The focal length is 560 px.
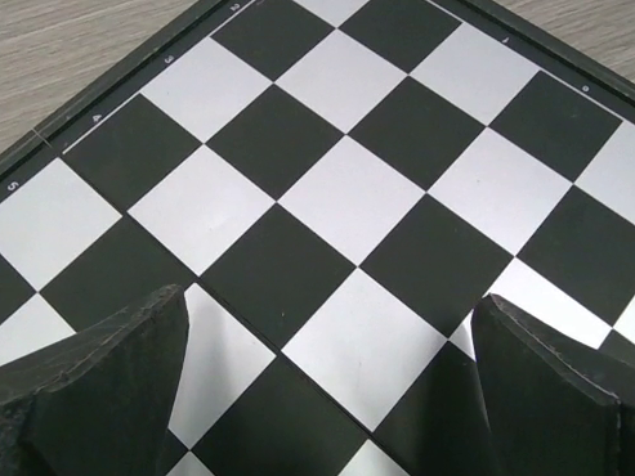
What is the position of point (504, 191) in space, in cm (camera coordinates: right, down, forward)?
(6.3, -1.6, 18.5)

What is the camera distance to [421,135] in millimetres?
196

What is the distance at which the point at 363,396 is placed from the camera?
0.159 metres

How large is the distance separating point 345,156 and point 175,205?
6.0 centimetres

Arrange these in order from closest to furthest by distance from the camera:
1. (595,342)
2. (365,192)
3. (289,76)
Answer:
(595,342)
(365,192)
(289,76)

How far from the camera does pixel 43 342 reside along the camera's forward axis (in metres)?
0.171

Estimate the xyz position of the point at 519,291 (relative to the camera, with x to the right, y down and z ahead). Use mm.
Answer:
(63, 17, 170)

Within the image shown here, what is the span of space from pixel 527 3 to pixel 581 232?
12.5 centimetres

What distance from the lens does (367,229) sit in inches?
7.15

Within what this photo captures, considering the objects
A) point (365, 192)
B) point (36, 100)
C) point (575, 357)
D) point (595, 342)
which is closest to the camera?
point (575, 357)

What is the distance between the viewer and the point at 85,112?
0.208 meters

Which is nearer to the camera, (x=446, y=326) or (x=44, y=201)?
(x=446, y=326)

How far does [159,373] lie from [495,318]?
7.9 cm

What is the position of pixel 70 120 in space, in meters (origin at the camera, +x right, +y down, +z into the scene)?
(-0.090, -0.043, 0.206)

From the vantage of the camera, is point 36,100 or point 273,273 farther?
point 36,100

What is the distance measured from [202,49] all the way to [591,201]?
0.503 feet

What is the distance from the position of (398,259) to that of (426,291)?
14mm

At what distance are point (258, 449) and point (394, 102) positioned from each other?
12.7cm

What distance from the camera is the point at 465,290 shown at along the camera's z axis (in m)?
0.171

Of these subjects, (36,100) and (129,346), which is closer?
(129,346)

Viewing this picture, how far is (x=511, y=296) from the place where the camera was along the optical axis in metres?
0.170

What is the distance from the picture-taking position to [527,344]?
0.345ft

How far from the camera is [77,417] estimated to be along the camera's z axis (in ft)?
0.292
